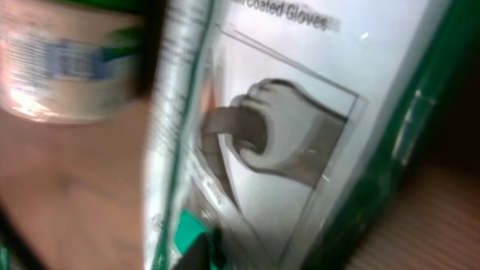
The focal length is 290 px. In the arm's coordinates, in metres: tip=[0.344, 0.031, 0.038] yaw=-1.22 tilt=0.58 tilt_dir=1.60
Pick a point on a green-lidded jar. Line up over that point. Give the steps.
Green-lidded jar: at (64, 29)
Where the gripper would land: (282, 217)
Error right in the image ≈ -0.101 m
Error up in the image ≈ 0.076 m
Image right, in the arm's axes = (cos(yaw), sin(yaw)) = (cos(-1.22), sin(-1.22)) = (0.344, -0.939)
Image up, in the arm's axes = (-sin(yaw), cos(yaw)) = (0.939, 0.344)
Move = error right · image right + error up · image up = -0.101 · (0.344, -0.939) + 0.076 · (0.939, 0.344) = (0.037, 0.121) m
New position = tip + move = (0.344, 0.031) + (0.037, 0.121) = (0.381, 0.152) m
Length of the move = √(0.037² + 0.121²) = 0.127 m
Lined up already (within 0.02 m)? 0.127 ≥ 0.02, so no
